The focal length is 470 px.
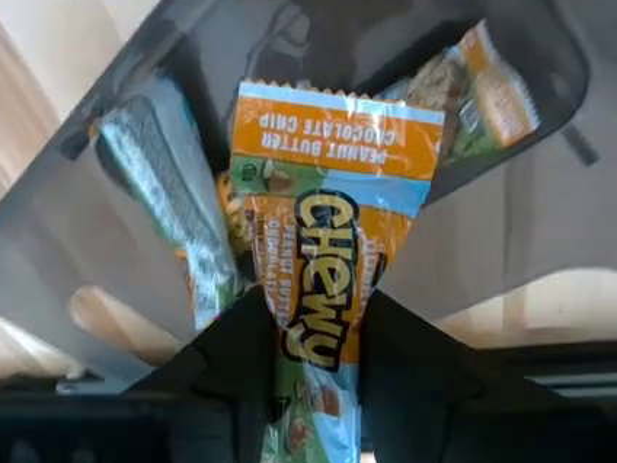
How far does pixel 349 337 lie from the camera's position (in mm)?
88

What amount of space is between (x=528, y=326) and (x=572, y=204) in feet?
0.274

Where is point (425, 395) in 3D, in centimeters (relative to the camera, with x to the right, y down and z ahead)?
(1.6, 2.3, 6.8)

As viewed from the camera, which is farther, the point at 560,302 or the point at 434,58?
the point at 560,302

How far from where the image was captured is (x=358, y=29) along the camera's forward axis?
167 millimetres

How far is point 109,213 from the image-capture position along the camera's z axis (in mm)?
229

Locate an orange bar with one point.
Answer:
(333,178)

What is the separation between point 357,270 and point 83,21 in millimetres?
151

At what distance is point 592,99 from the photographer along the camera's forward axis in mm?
180

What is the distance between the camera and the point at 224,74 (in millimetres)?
180

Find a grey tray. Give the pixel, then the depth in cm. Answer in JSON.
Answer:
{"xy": [64, 208], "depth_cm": 23.0}

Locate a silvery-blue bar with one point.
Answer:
(159, 178)

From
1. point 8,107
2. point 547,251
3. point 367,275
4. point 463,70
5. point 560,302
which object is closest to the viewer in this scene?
point 367,275

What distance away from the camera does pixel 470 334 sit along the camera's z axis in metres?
0.272

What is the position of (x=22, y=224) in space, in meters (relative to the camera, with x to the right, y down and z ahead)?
(-0.153, -0.003, 0.240)

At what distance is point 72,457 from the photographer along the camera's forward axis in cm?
3.5

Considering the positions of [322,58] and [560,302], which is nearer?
[322,58]

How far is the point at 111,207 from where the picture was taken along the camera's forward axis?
22.7cm

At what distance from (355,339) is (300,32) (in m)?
0.122

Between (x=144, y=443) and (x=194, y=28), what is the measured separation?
165mm
